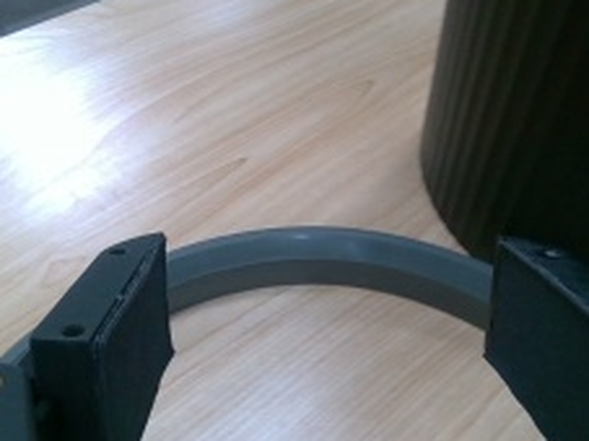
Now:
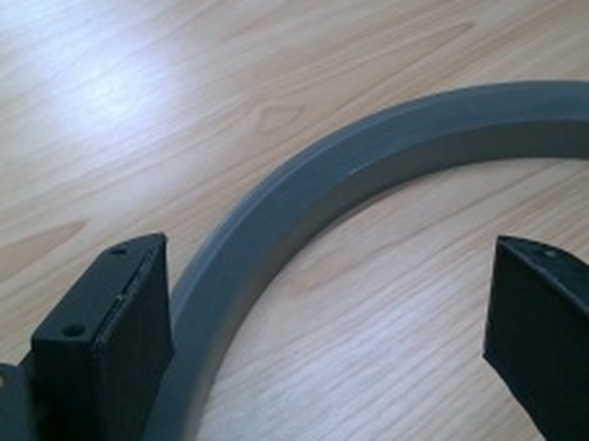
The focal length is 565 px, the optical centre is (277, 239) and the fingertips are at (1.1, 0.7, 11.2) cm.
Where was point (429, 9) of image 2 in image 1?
[212, 147]
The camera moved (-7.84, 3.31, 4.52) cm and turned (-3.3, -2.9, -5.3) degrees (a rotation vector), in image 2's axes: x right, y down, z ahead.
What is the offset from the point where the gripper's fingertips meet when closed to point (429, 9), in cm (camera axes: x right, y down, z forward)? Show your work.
In image 1: (212, 147)
Lens distortion: small
Without the rotation = (212, 147) rotated by (3.3, 2.9, 5.3) degrees = (251, 109)
Parallax in x = 251 - 429 = -178 px
Pixels from centre = 251 - 277 = -26 px
Depth = (focal length * move right - pixels from centre * move ahead) / parallax = (565 * (-7.84) - (-26) * 4.52) / (-178) = (-4429.6 - (-117.52)) / (-178) = -4312.08 / (-178) = 24.2 cm
Right of the camera ≈ 6.6 cm
Down from the camera ≈ -10.0 cm
Offset = (right, down, depth) - fingertips = (6.6, -10.0, 24.2) - (1.1, 0.7, 11.2) = (5.5, -10.7, 13.0) cm
Between the fingers? no
